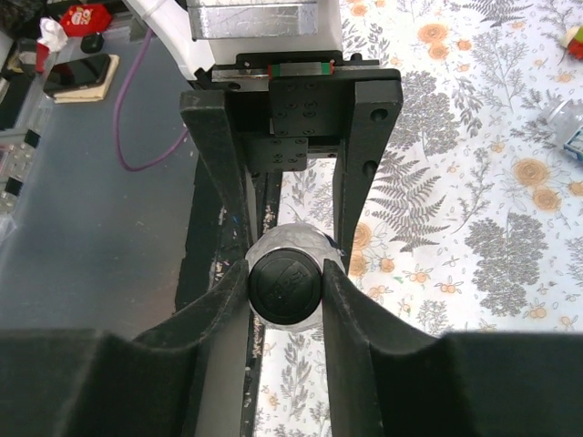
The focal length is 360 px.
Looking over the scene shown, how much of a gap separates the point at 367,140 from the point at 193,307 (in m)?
0.12

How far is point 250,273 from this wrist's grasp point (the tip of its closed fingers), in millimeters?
28

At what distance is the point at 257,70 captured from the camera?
17.0cm

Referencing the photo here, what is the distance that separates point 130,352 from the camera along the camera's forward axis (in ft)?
0.12

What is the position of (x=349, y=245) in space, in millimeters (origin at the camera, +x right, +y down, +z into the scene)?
(34, 13, 212)

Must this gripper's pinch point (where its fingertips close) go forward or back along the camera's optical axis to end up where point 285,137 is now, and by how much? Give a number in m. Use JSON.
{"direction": "forward", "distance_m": 0.055}

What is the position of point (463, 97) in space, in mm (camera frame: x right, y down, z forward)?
(251, -183, 521)

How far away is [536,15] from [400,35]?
0.20 metres

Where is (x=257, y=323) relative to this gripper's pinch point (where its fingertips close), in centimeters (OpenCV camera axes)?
(-4.5, 11.8, 33.4)

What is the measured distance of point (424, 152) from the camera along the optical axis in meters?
0.51

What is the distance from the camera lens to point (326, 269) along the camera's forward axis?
0.423ft

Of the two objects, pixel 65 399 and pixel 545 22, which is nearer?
pixel 65 399

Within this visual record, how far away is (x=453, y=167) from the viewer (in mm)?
487

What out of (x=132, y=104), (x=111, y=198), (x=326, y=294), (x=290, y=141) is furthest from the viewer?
(x=132, y=104)

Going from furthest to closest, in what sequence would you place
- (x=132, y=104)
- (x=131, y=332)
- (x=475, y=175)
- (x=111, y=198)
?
1. (x=132, y=104)
2. (x=111, y=198)
3. (x=131, y=332)
4. (x=475, y=175)

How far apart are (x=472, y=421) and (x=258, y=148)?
8.06 inches

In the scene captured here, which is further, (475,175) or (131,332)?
(131,332)

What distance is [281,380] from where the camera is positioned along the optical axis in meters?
0.45

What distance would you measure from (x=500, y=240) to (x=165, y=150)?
536mm

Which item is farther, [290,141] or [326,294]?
[290,141]

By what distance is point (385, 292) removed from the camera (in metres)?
0.45

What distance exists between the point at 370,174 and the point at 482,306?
12.49 inches

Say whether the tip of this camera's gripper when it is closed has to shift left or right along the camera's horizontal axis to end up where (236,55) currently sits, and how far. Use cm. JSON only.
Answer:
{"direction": "left", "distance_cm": 2.4}

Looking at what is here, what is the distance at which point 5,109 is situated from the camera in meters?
0.78

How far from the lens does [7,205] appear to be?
675mm

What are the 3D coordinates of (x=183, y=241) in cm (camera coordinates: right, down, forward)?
(-16.7, 3.0, 55.1)

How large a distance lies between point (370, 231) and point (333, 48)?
0.35 meters
